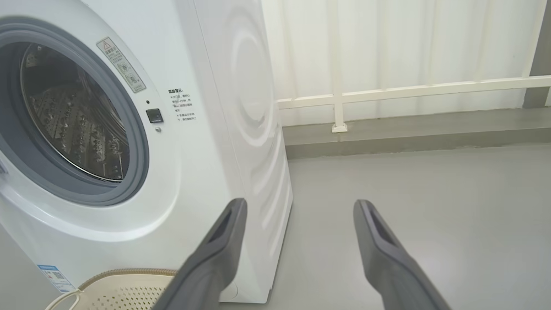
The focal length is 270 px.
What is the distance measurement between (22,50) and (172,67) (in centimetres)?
35.6

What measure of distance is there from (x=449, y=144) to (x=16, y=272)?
169.2 centimetres

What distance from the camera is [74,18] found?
1.324ft

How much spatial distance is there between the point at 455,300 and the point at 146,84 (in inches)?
28.43

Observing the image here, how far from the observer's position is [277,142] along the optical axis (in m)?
0.81

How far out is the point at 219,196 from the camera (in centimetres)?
46.6

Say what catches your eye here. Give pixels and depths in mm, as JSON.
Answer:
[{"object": "white railing", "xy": [436, 86], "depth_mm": 1173}]

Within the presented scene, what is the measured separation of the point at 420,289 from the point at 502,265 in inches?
29.74

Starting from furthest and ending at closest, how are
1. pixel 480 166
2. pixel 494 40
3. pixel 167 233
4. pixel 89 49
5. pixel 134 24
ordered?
1. pixel 494 40
2. pixel 480 166
3. pixel 167 233
4. pixel 89 49
5. pixel 134 24

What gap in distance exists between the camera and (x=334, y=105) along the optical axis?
4.241 ft

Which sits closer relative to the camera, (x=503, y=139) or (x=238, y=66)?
(x=238, y=66)

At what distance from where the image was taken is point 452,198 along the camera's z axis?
83.2 centimetres

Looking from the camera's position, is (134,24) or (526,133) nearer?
(134,24)

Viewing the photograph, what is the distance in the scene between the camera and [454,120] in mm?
1221

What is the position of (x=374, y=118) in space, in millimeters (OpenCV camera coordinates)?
(514, -189, 1414)

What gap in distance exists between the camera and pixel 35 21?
0.42 meters

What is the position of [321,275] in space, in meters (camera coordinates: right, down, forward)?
(0.115, 0.308, 0.659)

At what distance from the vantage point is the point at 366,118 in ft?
4.66
